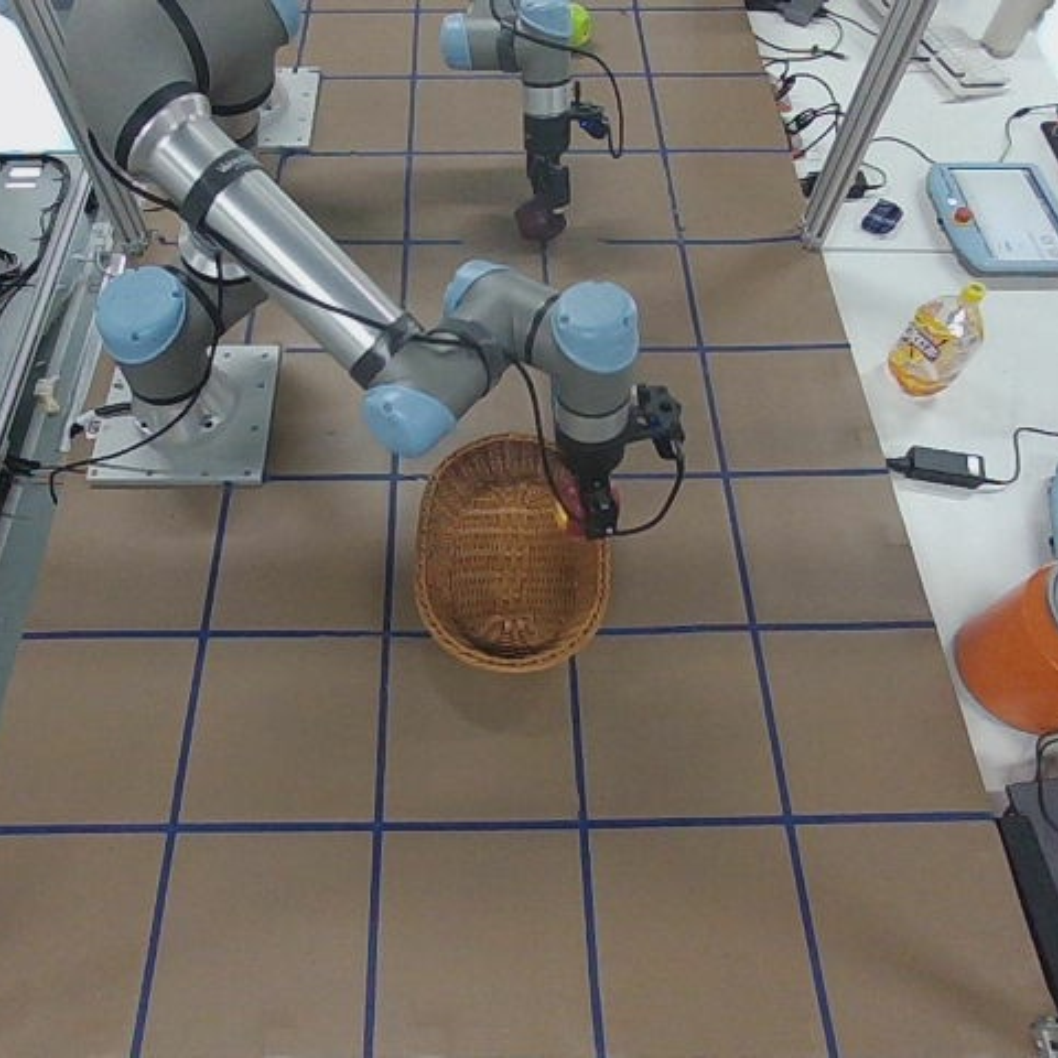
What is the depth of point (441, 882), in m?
0.913
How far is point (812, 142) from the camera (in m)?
1.628
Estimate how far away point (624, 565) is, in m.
1.109
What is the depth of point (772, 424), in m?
1.223
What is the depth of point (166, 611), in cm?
107.9
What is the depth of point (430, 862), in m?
0.927
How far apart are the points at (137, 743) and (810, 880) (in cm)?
80.6
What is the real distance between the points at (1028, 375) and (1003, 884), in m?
0.860
